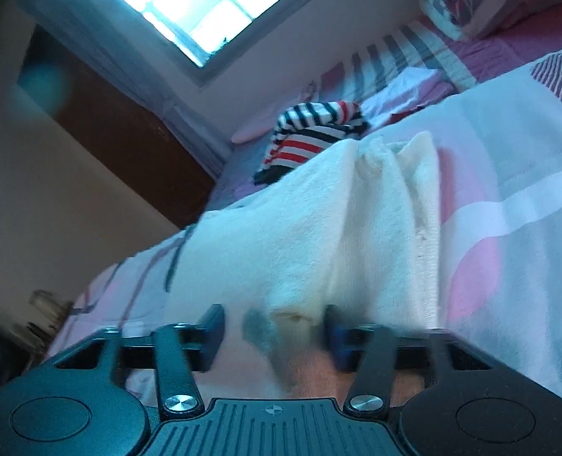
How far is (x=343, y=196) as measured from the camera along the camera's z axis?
6.59 inches

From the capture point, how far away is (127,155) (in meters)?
2.317

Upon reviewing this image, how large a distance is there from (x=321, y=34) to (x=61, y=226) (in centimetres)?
229.9

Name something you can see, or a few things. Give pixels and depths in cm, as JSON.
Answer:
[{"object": "patterned bedcover", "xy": [536, 239], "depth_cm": 10.8}, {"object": "white fleecy garment", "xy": [358, 218], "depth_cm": 16.2}]

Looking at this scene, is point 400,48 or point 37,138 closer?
point 400,48

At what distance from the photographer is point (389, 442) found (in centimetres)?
4.3

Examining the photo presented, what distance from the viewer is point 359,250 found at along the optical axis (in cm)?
15.0

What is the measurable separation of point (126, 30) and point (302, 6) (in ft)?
3.695

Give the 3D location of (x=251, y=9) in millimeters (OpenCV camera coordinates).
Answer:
(-164, -1298, 1549)

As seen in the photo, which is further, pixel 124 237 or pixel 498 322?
pixel 124 237

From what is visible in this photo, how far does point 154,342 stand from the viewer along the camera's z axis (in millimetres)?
82

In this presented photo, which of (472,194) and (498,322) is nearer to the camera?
(498,322)

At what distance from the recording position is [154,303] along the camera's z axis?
36.7 cm

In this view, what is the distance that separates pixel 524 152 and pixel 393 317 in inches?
4.93

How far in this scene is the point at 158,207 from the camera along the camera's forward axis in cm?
272.5

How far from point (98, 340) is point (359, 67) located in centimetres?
147.2

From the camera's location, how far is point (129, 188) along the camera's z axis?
2.628 meters

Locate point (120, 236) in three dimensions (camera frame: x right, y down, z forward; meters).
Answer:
(-1.370, 0.069, 2.471)
